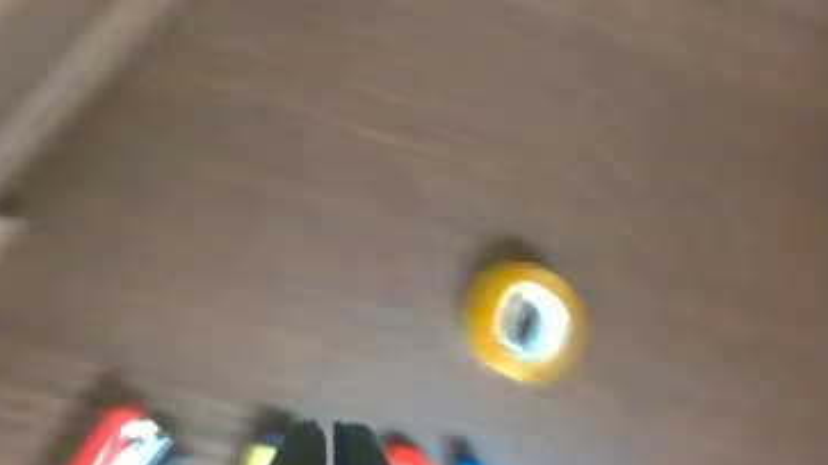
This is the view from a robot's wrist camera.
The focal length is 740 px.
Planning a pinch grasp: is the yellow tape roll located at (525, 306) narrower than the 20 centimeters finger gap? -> Yep.
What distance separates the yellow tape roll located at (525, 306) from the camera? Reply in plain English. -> The estimated depth of the yellow tape roll located at (525, 306) from the camera is 38.4 centimeters.
